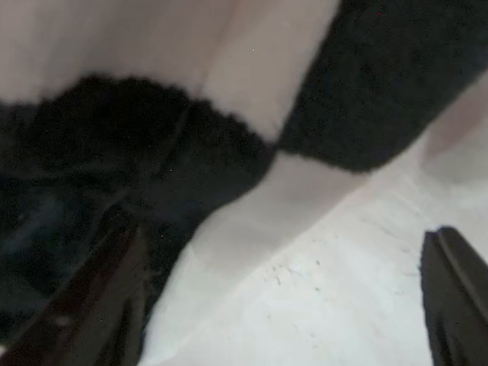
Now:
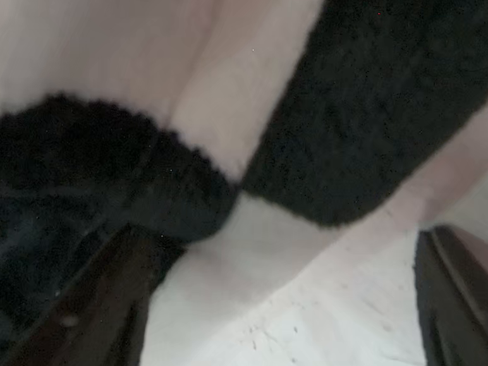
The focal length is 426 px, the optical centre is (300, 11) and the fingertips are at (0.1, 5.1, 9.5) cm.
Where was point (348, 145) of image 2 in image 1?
[383, 97]
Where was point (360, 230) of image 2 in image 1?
[386, 171]
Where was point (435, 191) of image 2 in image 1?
[448, 125]
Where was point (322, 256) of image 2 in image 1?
[348, 198]
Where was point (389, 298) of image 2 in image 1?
[405, 223]
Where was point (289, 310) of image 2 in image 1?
[312, 246]
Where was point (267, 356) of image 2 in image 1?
[291, 289]
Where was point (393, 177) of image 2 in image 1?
[423, 121]
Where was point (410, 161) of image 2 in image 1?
[439, 105]
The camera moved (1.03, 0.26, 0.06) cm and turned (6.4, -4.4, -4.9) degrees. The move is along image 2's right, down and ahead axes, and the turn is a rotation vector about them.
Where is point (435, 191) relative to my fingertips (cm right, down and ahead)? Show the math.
Match in image 1: (448, 125)
Lens distortion: small
Without the rotation = (448, 125) rotated by (-6.4, 4.4, 4.9) degrees = (479, 197)
Disparity in x = 479 - 435 = 44 px
Pixels from centre = 479 - 300 = 179 px
Depth = (focal length * move right - pixels from centre * move ahead) / disparity = (426 * 1.03 - 179 * 0.06) / 44 = (438.78 - 10.74) / 44 = 428.04 / 44 = 9.7 cm
Right of the camera ≈ 3.1 cm
Down from the camera ≈ 3.8 cm
From the fingertips = (right, down, depth) - fingertips = (3.1, 3.8, 9.7) - (0.1, 5.1, 9.5) = (3.0, -1.3, 0.2) cm
Between the fingers? maybe
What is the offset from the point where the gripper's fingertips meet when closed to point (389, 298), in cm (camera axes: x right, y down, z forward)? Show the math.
Match in image 1: (405, 223)
Lens distortion: small
Without the rotation = (405, 223) rotated by (-6.4, 4.4, 4.9) degrees = (426, 302)
Disparity in x = 426 - 389 = 37 px
Pixels from centre = 426 - 300 = 126 px
Depth = (focal length * move right - pixels from centre * move ahead) / disparity = (426 * 1.03 - 126 * 0.06) / 37 = (438.78 - 7.56) / 37 = 431.22 / 37 = 11.7 cm
Right of the camera ≈ 2.4 cm
Down from the camera ≈ 7.4 cm
From the fingertips = (right, down, depth) - fingertips = (2.4, 7.4, 11.7) - (0.1, 5.1, 9.5) = (2.3, 2.3, 2.2) cm
Between the fingers? no
